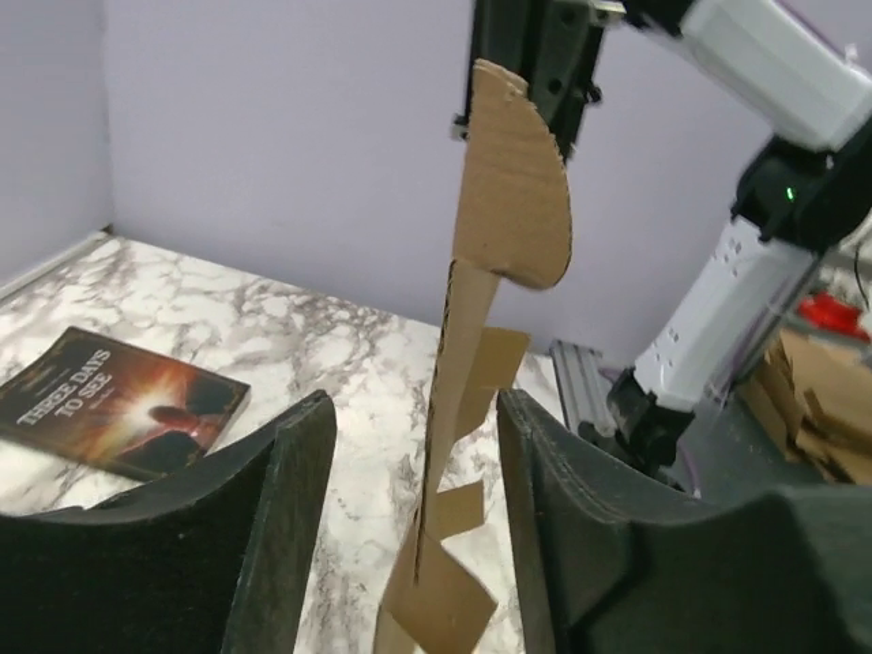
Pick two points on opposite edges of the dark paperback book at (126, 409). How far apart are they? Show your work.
Real span ≈ 20.6 cm
Opposite edges: (16, 376), (217, 437)
Span in the image = √((217 - 16)² + (437 - 376)²) = 210 px
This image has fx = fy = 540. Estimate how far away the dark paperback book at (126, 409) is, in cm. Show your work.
Distance from the camera = focal length · real span / span in the image = 540 · 20.6 / 210 = 53.0 cm
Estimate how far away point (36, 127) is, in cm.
64.2
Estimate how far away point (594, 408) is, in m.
0.784
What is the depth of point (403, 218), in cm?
81.7
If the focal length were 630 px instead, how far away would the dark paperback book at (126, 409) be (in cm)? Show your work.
Distance from the camera = focal length · real span / span in the image = 630 · 20.6 / 210 = 61.8 cm
